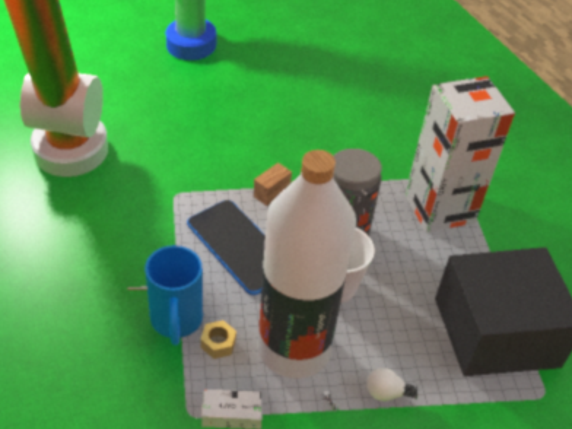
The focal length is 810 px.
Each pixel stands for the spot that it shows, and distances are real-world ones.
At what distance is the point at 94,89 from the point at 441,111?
1.530 feet

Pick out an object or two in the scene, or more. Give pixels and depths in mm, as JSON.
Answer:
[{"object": "box", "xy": [457, 152], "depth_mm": 1028}, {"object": "mug", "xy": [175, 301], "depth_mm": 920}, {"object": "bulb", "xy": [390, 385], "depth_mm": 928}]

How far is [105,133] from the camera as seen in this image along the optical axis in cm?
118.4

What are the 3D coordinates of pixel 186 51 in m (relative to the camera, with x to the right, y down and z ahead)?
(-0.168, -0.272, 1.347)

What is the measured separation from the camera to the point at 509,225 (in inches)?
45.36

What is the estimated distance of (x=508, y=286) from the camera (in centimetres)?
96.7

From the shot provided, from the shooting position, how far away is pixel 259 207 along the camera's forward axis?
1.144 m

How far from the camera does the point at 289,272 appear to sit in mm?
821

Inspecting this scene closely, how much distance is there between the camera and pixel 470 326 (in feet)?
3.108

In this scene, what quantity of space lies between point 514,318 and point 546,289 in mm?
61

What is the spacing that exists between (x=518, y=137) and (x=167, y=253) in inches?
23.53

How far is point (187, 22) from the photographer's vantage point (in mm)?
1326

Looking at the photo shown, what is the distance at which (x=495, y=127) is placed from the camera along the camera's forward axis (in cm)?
101.5

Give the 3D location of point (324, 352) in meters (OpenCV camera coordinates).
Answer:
(0.043, 0.159, 0.945)
